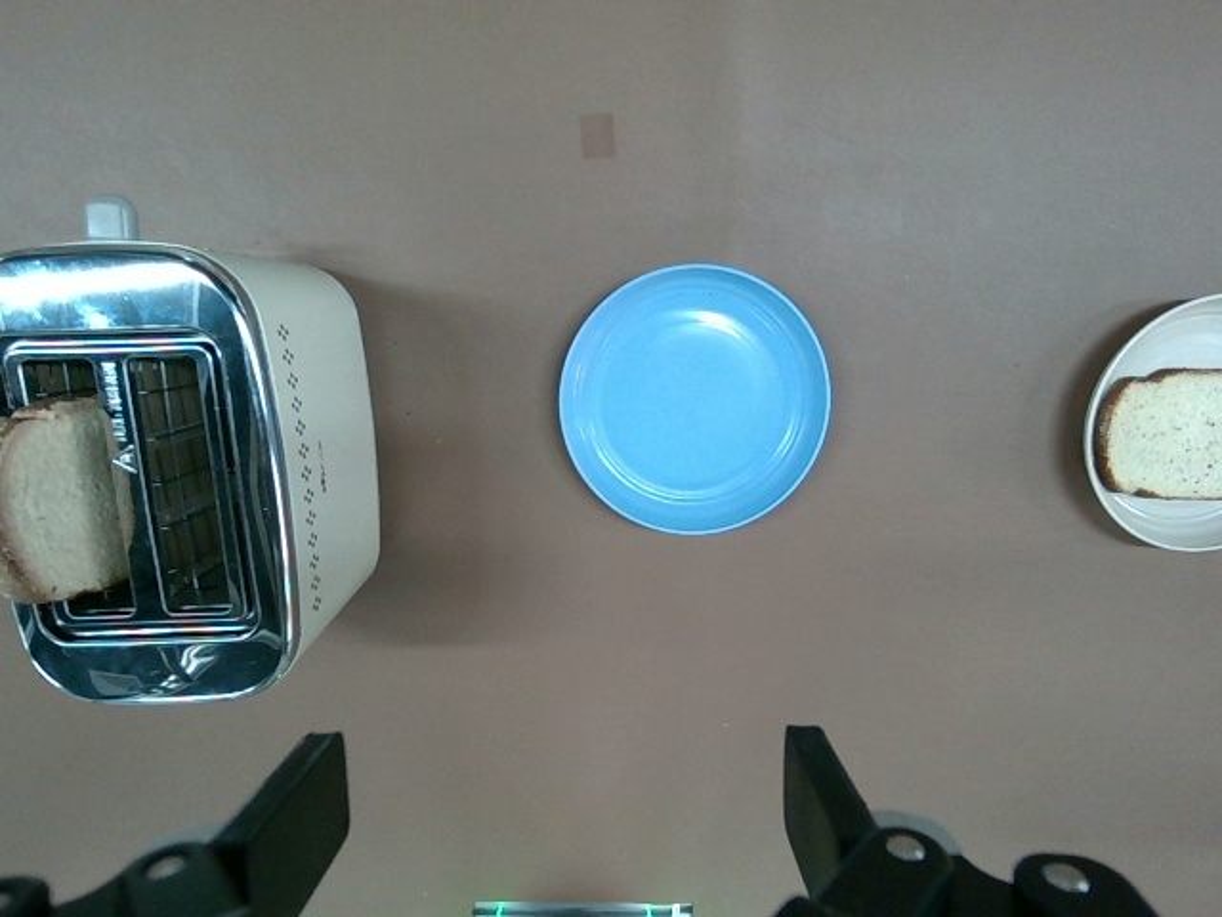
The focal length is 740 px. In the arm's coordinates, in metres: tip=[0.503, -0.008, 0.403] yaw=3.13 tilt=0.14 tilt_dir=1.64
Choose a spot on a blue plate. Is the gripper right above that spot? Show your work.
Blue plate: pixel (694, 381)
Where the gripper would land: (596, 430)
Error right in the image ≈ 0.074 m
Error up in the image ≈ 0.035 m
Image right, in the arm's axes = (cos(yaw), sin(yaw)) = (cos(3.13), sin(3.13)) = (-1.000, 0.012)
Image up, in the arm's axes = (-sin(yaw), cos(yaw)) = (-0.012, -1.000)
Move = error right × image right + error up × image up = 0.074 × (-1.000, 0.012) + 0.035 × (-0.012, -1.000) = (-0.074, -0.034) m
Target = tip + move = (0.503, -0.008) + (-0.074, -0.034) = (0.429, -0.042) m
Length of the move = √((-0.074)² + (-0.034)²) = 0.081 m
Lined up (within 0.02 m)? 0.081 ≥ 0.02, so no
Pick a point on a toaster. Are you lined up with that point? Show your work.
Toaster: pixel (222, 362)
Where the gripper would land: (596, 430)
Error right in the image ≈ -0.186 m
Error up in the image ≈ 0.069 m
Image right, in the arm's axes = (cos(yaw), sin(yaw)) = (cos(3.13), sin(3.13)) = (-1.000, 0.012)
Image up, in the arm's axes = (-sin(yaw), cos(yaw)) = (-0.012, -1.000)
Move = error right × image right + error up × image up = -0.186 × (-1.000, 0.012) + 0.069 × (-0.012, -1.000) = (0.185, -0.071) m
Target = tip + move = (0.503, -0.008) + (0.185, -0.071) = (0.688, -0.079) m
Length of the move = √(0.185² + (-0.071)²) = 0.198 m
Lined up (within 0.02 m)? 0.198 ≥ 0.02, so no
